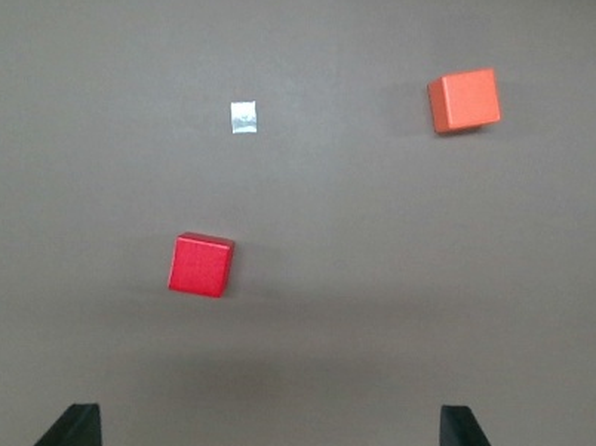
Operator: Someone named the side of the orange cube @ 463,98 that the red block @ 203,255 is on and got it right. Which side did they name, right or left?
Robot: left
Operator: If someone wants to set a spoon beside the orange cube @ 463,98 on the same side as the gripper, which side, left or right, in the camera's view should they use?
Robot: left
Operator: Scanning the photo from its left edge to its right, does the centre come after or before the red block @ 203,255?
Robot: after
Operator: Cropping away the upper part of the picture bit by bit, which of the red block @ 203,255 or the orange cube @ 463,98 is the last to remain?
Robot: the red block
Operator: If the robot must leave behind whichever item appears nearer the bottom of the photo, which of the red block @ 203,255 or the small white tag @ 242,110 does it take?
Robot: the small white tag
